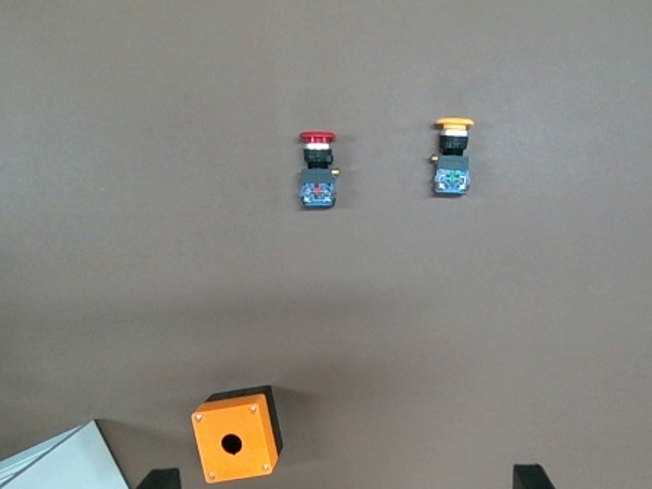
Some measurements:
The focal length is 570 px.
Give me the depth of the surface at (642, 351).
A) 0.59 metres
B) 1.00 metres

A)

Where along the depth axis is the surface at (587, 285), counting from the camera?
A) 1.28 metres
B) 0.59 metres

B)

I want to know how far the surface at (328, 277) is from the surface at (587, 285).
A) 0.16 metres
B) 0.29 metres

B)

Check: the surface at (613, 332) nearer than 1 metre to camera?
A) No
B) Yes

B)

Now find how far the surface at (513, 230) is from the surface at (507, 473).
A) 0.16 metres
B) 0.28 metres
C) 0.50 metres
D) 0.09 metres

B)

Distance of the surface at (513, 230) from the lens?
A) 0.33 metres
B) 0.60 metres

B)

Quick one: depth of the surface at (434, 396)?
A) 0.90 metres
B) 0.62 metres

B)

